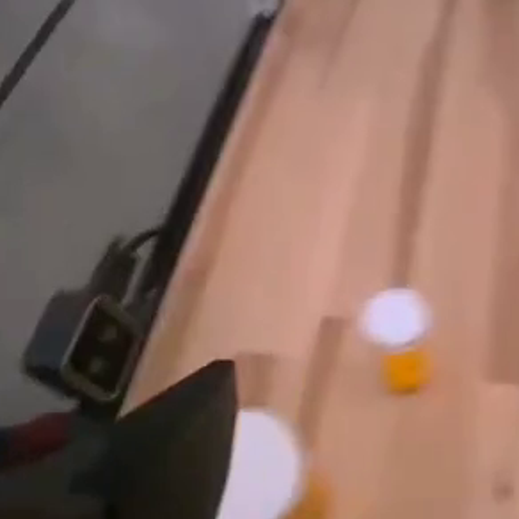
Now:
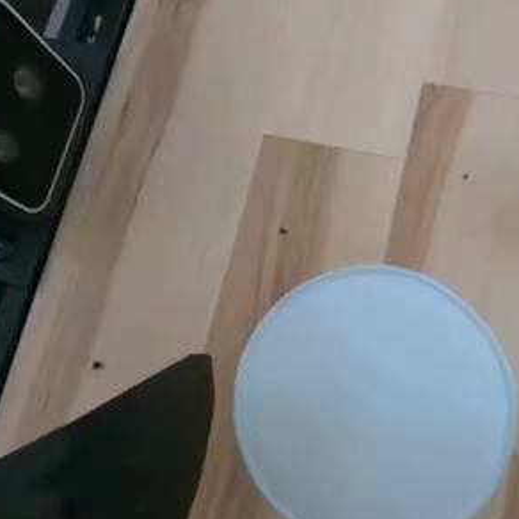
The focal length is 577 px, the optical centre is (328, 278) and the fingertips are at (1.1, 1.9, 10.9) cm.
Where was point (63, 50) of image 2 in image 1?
[132, 309]
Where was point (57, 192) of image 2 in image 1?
[122, 387]
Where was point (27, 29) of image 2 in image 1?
[115, 305]
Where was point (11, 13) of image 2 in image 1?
[108, 299]
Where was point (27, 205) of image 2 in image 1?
[108, 394]
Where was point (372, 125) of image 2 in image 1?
[293, 342]
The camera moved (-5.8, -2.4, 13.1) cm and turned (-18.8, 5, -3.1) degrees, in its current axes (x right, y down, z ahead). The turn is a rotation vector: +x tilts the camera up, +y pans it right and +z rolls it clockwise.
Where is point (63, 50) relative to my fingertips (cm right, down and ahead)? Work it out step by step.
Match in image 1: (132, 309)
Lens distortion: small
With the camera's turn undone = (132, 309) rotated by (18.8, -5, 3.1) degrees = (68, 100)
Parallax in y = 100 − 50 = 50 px
Pixels from centre = 100 − 278 = -178 px
Depth = (focal length × move down − pixels from centre × move ahead) / parallax = (577 × (-2.4) − (-178) × 13.1) / 50 = (-1384.8 − (-2331.8)) / 50 = 947 / 50 = 18.9 cm
Right of the camera ≈ -8.9 cm
Down from the camera ≈ -7.6 cm
Offset = (right, down, depth) − fingertips = (-8.9, -7.6, 18.9) − (1.1, 1.9, 10.9) = (-10.0, -9.5, 8.0) cm
Between the fingers? no
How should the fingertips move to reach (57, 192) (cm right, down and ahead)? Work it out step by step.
Match in image 1: (122, 387)
Lens distortion: small
With the camera's turn undone = (122, 387) rotated by (18.8, -5, 3.1) degrees = (63, 183)
Parallax in y = 183 − 192 = -9 px, too small to triangulate
Estimated depth ≈ 16.7 cm
Right of the camera = (x − centre x) × depth / focal length = (57 − 328) × 16.7 / 577 = -7.8 cm
Down from the camera = (y − centre y) × depth / focal length = (192 − 278) × 16.7 / 577 = -2.5 cm
Offset = (right, down, depth) − fingertips = (-7.8, -2.5, 16.7) − (1.1, 1.9, 10.9) = (-8.9, -4.4, 5.8) cm
Between the fingers? no
